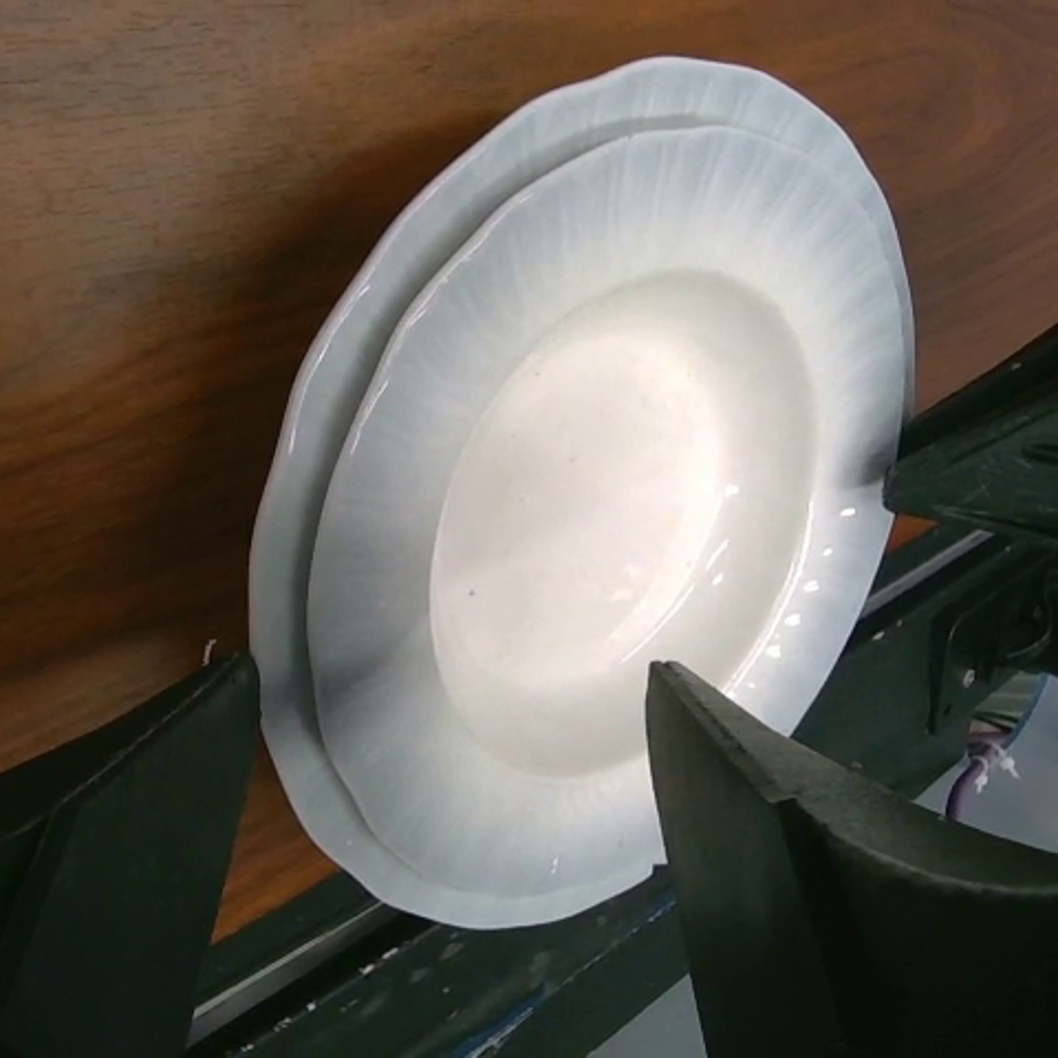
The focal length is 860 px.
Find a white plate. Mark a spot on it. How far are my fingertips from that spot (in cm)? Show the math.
Where the fingertips would meet: pixel (451, 678), depth ≈ 14.8 cm
White plate: pixel (620, 450), depth ≈ 21.8 cm
Forward = object depth - fingertip depth = 21.8 - 14.8 = 7.0 cm
Right of the fingertips ≈ 3.9 cm
Down from the fingertips ≈ -4.6 cm
Straight-line distance = sqrt(forward^2 + right^2 + down^2) = sqrt(7.0^2 + 3.9^2 + (-4.6)^2) = 9.2 cm
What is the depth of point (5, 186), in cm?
14.0
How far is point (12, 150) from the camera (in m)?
0.139
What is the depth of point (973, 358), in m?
0.353
